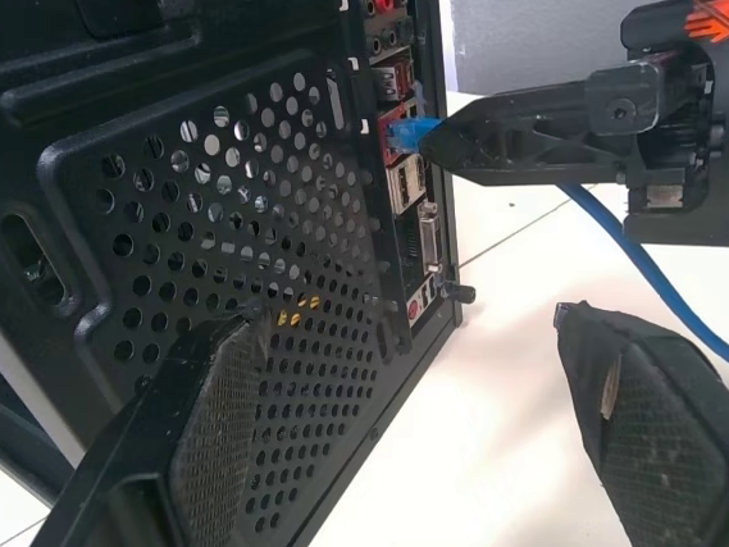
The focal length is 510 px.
[request] So how far away from us is the point at column 491, row 354 in this picture?
[reply] roughly 273mm
[request] How much distance separates the camera from the point at column 147, row 0?
[reply] roughly 115mm
[request] What depth does the camera see the point at column 702, row 217 at?
[reply] roughly 128mm
